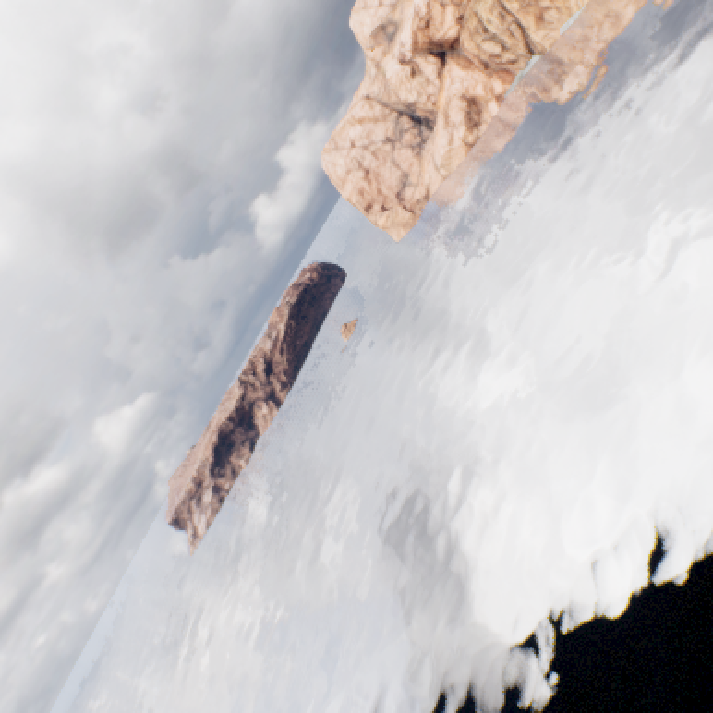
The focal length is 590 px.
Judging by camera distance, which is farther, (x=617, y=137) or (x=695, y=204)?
(x=617, y=137)

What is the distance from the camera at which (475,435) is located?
60.6 metres

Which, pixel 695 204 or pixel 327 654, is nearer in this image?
pixel 695 204

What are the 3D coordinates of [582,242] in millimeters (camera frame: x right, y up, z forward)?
(23123, 11866, 59446)

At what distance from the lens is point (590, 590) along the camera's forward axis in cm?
3820

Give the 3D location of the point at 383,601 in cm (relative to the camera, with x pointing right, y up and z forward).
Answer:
(268, -2352, 6181)

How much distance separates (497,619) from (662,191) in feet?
123

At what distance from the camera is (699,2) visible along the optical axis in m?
61.1

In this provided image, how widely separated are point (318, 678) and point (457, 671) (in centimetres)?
2564

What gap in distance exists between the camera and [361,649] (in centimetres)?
6133

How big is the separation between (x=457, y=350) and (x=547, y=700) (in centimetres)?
4399

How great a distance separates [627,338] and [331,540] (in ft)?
170

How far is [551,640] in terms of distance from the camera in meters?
39.3

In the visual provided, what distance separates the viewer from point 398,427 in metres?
81.6

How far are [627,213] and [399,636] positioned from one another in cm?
4351

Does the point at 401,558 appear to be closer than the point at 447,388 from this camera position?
Yes

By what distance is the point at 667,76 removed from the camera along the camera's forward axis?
59.7 metres

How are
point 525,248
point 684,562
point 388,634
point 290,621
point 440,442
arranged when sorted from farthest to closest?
point 290,621 → point 525,248 → point 440,442 → point 388,634 → point 684,562

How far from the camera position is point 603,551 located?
38.6 meters

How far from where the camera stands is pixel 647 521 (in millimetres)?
36481

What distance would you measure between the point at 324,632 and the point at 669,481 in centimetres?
4738

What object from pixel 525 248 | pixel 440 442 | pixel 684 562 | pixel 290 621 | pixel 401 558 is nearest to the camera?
pixel 684 562

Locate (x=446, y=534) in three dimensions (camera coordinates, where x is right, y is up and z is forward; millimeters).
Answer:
(8257, -15859, 56832)
